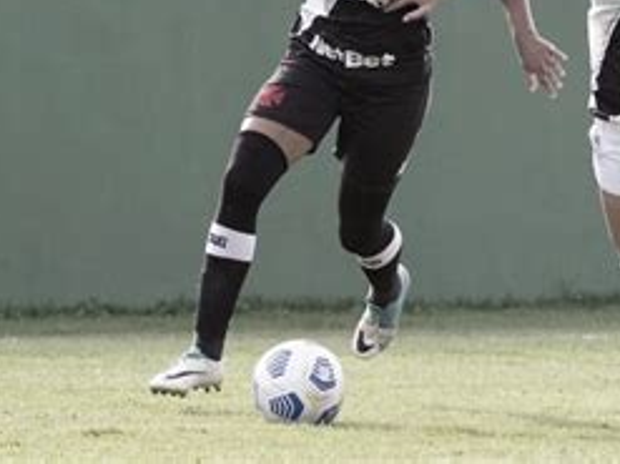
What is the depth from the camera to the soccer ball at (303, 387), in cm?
1625.0
